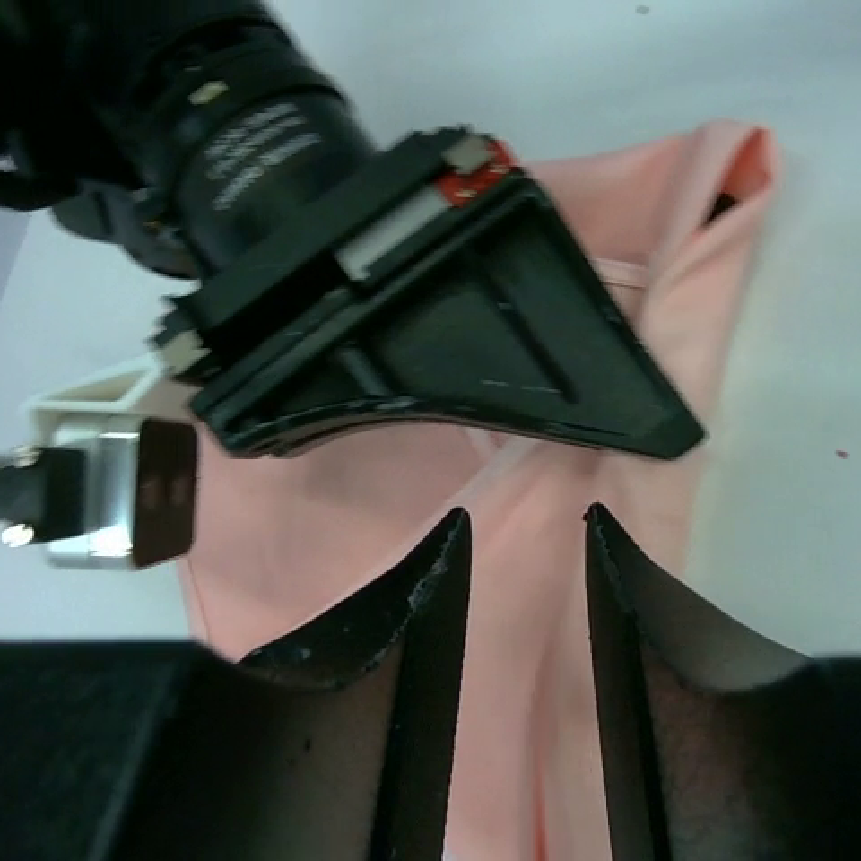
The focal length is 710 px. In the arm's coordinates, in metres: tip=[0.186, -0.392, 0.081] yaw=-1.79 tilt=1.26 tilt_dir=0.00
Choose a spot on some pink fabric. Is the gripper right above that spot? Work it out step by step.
Pink fabric: pixel (295, 533)
Where the gripper would land: (662, 560)
Offset right in the picture ≈ -0.162 m
Offset up in the picture ≈ 0.023 m
Picture right, in the arm's axes = (cos(yaw), sin(yaw)) = (cos(-1.79), sin(-1.79)) = (-0.217, -0.976)
Picture up, in the arm's axes = (-sin(yaw), cos(yaw)) = (0.976, -0.217)
Move = offset right * picture right + offset up * picture up = -0.162 * (-0.217, -0.976) + 0.023 * (0.976, -0.217) = (0.058, 0.153) m
New position = tip + move = (0.186, -0.392) + (0.058, 0.153) = (0.244, -0.239) m
Distance to move = sqrt(0.058^2 + 0.153^2) = 0.164 m
Lined up (within 0.02 m)? 0.164 >= 0.02, so no
